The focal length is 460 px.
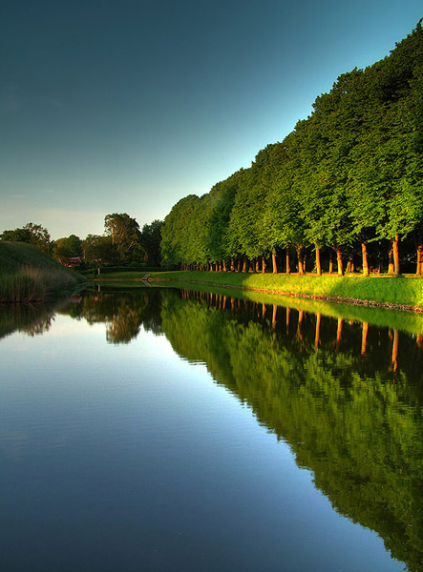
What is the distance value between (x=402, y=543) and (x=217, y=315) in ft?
66.1

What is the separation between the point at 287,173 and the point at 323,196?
9.96 meters

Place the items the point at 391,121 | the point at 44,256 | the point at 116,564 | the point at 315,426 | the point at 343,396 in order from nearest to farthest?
1. the point at 116,564
2. the point at 315,426
3. the point at 343,396
4. the point at 391,121
5. the point at 44,256

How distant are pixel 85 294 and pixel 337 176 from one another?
26.8 m

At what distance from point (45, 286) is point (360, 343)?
26567 mm

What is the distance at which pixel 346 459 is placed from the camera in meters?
5.82

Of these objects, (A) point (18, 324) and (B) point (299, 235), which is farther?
(B) point (299, 235)

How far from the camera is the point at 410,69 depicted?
32500 mm

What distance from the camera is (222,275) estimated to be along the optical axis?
2645 inches

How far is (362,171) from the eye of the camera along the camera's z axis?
32.2 m

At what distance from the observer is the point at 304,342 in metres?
15.0

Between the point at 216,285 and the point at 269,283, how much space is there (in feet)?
67.4

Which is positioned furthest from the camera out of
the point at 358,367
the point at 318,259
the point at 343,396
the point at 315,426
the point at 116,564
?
the point at 318,259

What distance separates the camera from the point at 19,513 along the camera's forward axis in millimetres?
4492

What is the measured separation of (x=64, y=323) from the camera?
20828mm

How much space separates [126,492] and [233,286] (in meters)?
54.8

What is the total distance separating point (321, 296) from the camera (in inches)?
1427

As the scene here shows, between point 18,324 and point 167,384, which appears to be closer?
point 167,384

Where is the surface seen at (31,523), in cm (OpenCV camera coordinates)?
(-169, 223, 431)

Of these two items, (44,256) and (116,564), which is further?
(44,256)

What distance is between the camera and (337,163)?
37000 millimetres

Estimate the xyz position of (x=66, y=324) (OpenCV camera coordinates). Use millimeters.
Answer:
(-6437, 1715, 20453)

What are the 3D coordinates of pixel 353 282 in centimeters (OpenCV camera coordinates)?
(989, -23, 3206)
